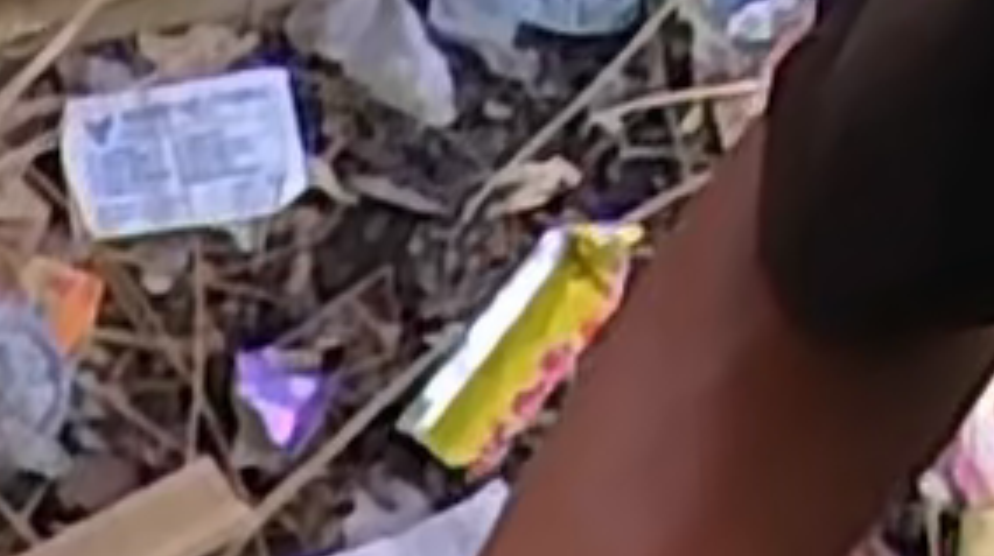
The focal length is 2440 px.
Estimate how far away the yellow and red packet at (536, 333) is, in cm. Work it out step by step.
Endpoints: (622, 222), (434, 459)
Physical span ≈ 12.9 cm
Apparent span = √((622 − 434)² + (459 − 222)²) = 303 px
Depth = focal length × physical span / apparent span = 2440 × 12.9 / 303 = 103.9 cm
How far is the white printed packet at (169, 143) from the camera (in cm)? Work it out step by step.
Endpoints: (62, 175), (303, 135)
Physical span ≈ 11.1 cm
Apparent span = √((303 − 62)² + (175 − 135)²) = 244 px
Depth = focal length × physical span / apparent span = 2440 × 11.1 / 244 = 111.0 cm
